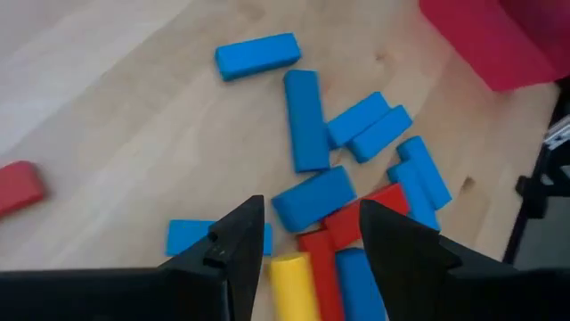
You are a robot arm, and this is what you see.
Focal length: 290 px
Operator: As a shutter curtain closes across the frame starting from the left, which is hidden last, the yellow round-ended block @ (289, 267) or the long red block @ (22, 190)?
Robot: the yellow round-ended block
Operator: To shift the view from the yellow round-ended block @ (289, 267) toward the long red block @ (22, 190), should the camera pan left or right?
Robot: left
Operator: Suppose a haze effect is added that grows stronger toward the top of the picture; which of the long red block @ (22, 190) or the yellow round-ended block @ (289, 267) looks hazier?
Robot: the long red block
